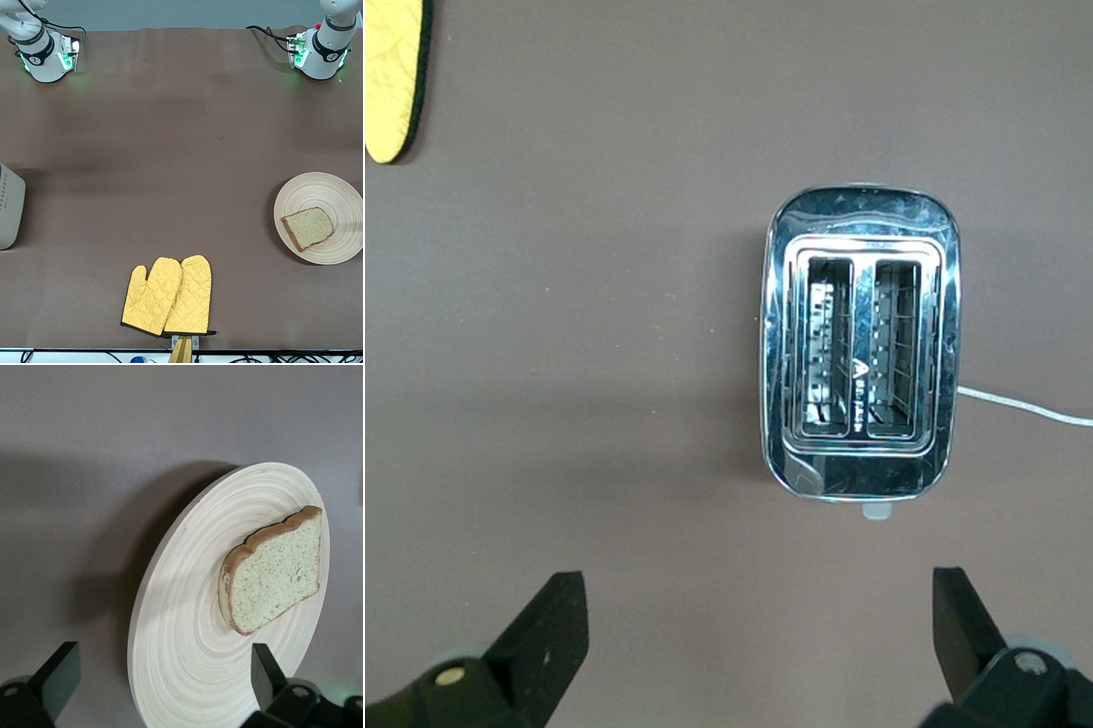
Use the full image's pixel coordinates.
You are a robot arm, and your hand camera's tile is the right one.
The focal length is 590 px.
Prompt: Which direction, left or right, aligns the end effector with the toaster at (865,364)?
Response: right

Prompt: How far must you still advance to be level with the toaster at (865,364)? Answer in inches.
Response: around 12.8 in

